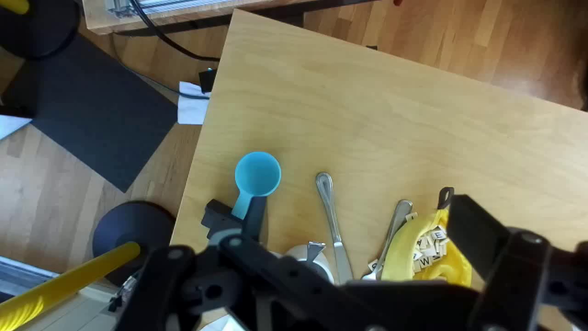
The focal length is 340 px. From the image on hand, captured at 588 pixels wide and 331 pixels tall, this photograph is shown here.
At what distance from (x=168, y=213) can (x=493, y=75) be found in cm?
135.3

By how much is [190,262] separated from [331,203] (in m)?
0.450

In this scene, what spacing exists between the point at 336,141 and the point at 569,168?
37.8cm

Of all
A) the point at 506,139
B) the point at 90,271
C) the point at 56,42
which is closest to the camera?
the point at 506,139

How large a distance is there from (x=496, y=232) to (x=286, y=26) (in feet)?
1.613

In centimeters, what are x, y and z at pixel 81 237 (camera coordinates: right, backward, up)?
(-83.9, -131.8, -27.6)

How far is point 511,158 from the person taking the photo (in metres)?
0.547

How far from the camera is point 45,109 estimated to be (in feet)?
4.248

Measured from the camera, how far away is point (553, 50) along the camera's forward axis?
1.279m

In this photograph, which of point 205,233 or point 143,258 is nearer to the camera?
point 205,233

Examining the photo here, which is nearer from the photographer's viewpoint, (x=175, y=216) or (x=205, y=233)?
(x=205, y=233)

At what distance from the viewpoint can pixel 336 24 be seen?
129.3 cm

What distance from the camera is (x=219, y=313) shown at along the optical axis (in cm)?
57.1

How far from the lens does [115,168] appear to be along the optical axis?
1296 millimetres

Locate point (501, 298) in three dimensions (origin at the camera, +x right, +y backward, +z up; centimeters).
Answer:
(4.9, -8.1, -3.1)

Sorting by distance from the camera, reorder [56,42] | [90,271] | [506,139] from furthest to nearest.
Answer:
1. [56,42]
2. [90,271]
3. [506,139]

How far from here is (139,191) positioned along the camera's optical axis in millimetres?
1299

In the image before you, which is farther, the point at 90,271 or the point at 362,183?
the point at 90,271

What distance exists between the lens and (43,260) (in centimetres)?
132.7

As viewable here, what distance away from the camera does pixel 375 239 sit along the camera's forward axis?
0.558 meters

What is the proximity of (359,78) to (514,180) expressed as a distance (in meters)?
0.302

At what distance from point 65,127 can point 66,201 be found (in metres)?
0.286

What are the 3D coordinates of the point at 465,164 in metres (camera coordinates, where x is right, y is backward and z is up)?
(0.275, -0.549, 0.004)
